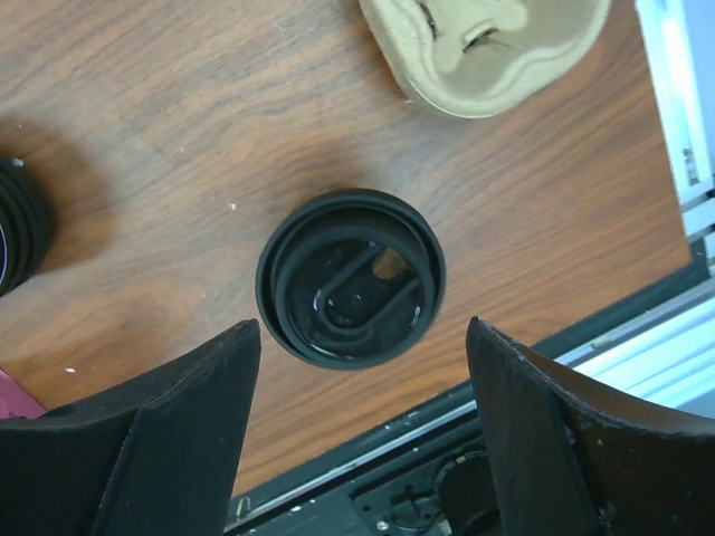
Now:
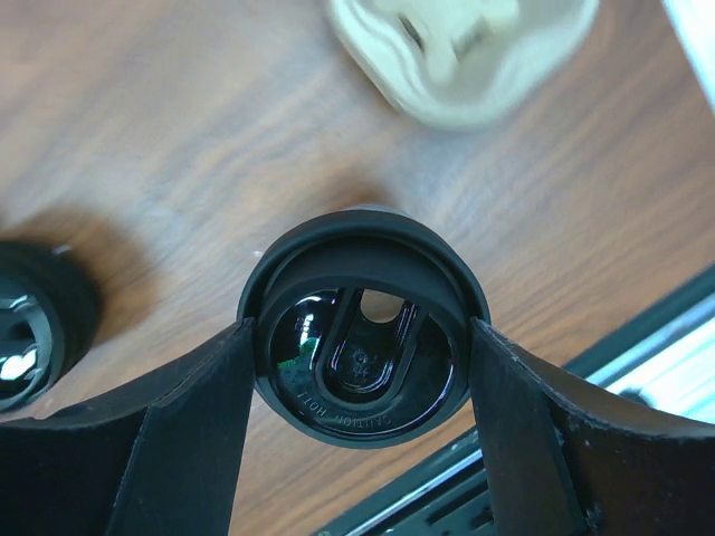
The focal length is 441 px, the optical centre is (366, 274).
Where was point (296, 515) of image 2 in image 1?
hidden
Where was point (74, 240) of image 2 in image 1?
[36, 155]
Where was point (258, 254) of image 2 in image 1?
[234, 207]
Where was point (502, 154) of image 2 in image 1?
[483, 155]
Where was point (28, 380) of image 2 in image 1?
out of view
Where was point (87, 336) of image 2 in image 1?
[37, 259]
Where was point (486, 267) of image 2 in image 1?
[450, 259]
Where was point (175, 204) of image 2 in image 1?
[157, 140]
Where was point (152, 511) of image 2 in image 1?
on the gripper
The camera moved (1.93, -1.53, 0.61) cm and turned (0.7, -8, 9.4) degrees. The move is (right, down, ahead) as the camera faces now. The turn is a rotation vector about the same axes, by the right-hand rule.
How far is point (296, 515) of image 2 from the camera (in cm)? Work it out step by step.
Match in image 1: hidden, so can't triangulate
Estimated depth ≈ 35.6 cm
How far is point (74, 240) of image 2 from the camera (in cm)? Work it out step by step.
Match in image 1: (36, 155)
Lens distortion: small
With the camera's turn undone = (36, 155) rotated by (-0.7, 8, -9.4) degrees = (111, 217)
Disparity in x = 111 − 74 = 37 px
Pixels from centre = 111 − 366 = -255 px
Depth = (focal length × move right − pixels from centre × move ahead) / disparity = (441 × 1.93 − (-255) × 0.61) / 37 = (851.13 − (-155.55)) / 37 = 1006.68 / 37 = 27.2 cm
